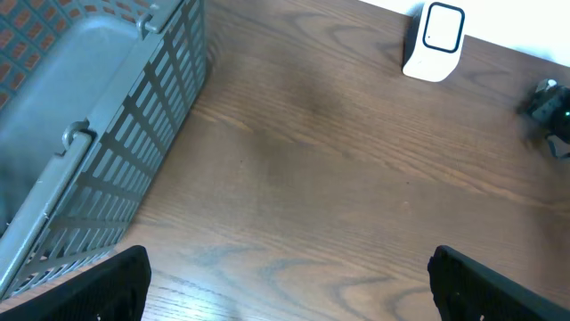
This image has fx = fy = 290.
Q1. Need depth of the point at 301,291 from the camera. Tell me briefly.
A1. Measured from the camera, the point at 301,291 is 0.452 m away.

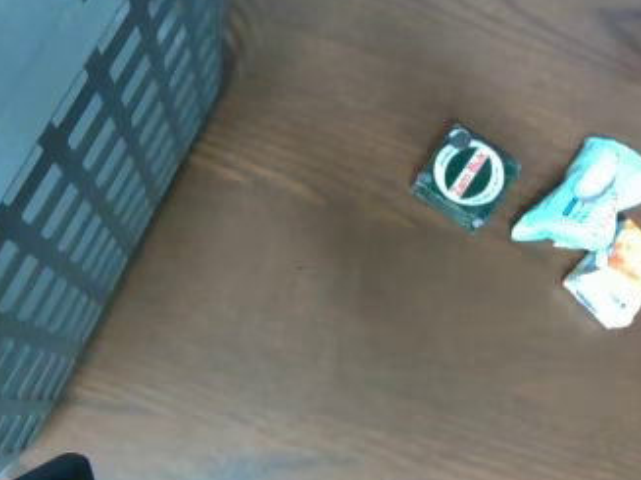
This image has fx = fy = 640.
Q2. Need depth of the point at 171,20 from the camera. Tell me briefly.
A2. Measured from the camera, the point at 171,20 is 0.326 m away.

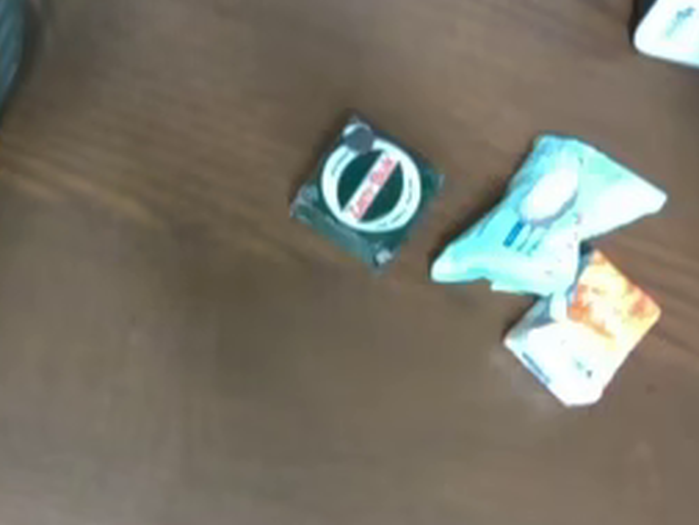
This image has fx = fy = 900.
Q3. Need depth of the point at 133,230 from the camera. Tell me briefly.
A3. Measured from the camera, the point at 133,230 is 0.488 m away.

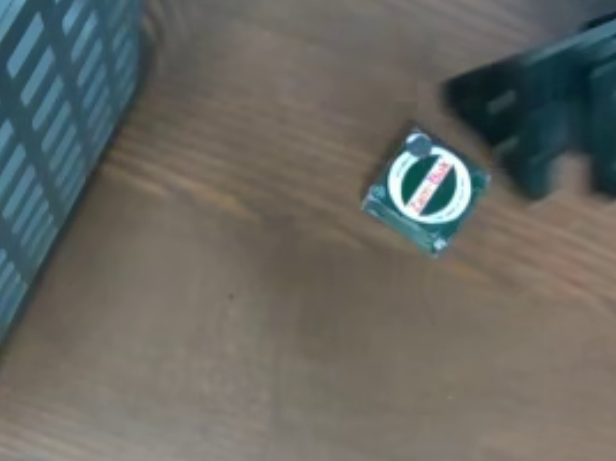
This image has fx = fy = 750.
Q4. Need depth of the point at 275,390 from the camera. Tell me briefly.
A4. Measured from the camera, the point at 275,390 is 0.476 m away.

